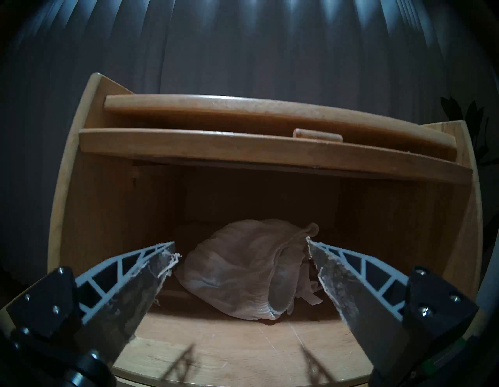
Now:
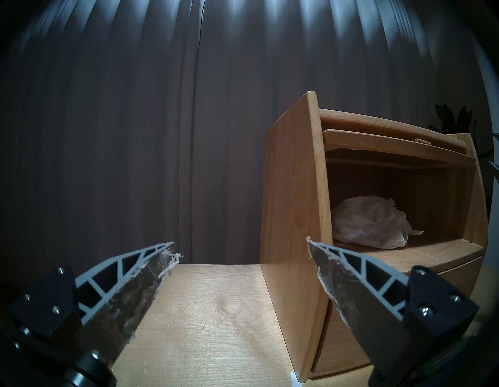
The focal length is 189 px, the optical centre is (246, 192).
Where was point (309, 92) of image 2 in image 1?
[92, 77]
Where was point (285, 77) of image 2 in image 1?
[261, 64]
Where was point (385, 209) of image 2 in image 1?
[274, 245]
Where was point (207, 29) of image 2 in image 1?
[178, 17]
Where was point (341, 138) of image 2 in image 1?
[101, 142]
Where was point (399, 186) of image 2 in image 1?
[357, 200]
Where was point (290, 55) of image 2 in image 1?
[268, 39]
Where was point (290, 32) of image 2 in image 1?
[269, 15]
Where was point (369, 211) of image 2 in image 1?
[251, 245]
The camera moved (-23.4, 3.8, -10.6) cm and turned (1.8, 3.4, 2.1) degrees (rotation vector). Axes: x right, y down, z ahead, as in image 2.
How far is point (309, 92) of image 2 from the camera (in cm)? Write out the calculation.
Same point in image 1: (92, 77)
Lens distortion: too large to triangulate
Depth by eye ≈ 24.1 cm
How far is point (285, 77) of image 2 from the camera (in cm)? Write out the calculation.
Same point in image 1: (261, 64)
Lens distortion: too large to triangulate
Depth by eye ≈ 107.0 cm
